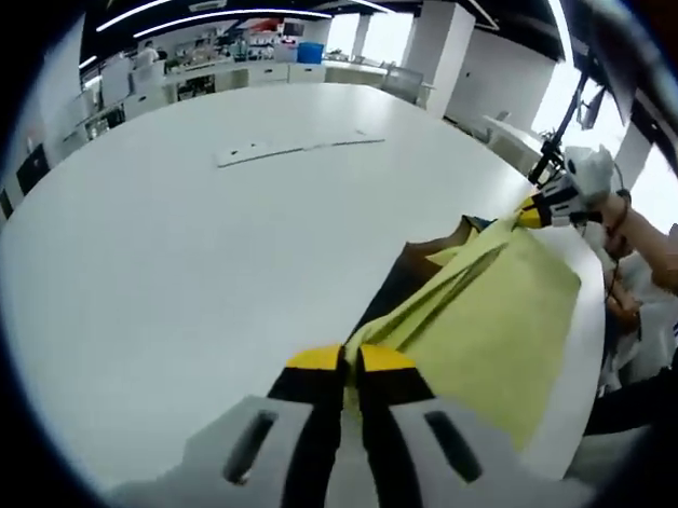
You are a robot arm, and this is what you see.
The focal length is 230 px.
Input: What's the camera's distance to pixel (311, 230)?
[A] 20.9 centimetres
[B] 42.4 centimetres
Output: [A]
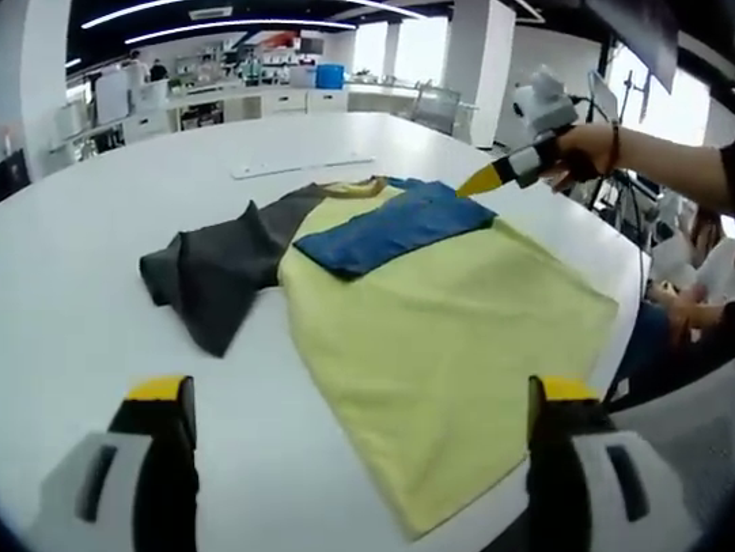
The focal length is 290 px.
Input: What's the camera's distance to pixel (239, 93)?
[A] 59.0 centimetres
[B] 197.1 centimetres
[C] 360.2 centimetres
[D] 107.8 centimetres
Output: [B]
